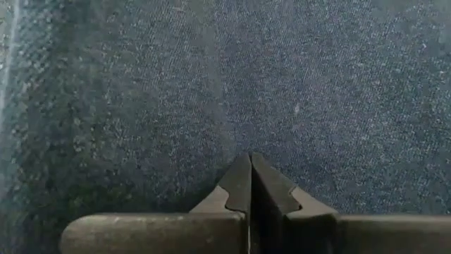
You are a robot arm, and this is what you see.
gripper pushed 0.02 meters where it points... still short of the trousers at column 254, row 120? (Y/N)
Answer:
N
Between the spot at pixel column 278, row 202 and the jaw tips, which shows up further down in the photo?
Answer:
the spot at pixel column 278, row 202
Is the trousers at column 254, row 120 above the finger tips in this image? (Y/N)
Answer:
Y
